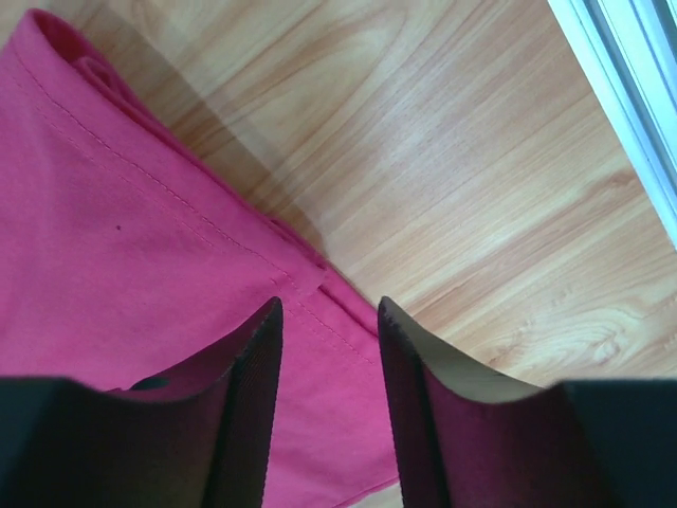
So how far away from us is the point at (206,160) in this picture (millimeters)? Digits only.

158

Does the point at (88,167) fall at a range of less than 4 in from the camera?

no

